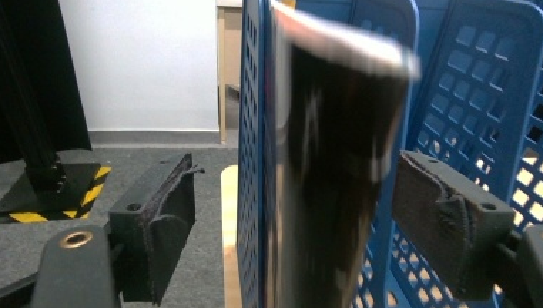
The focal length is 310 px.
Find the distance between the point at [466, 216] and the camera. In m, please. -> Somewhere near 0.07 metres.
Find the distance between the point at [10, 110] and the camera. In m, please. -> Somewhere near 1.04 metres.
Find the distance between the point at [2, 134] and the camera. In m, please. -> Somewhere near 1.17 metres.
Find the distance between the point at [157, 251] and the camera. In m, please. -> Somewhere near 0.07 metres.
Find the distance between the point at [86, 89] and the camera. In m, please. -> Somewhere near 1.40 metres.
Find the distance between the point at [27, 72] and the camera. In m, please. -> Somewhere near 1.09 metres.
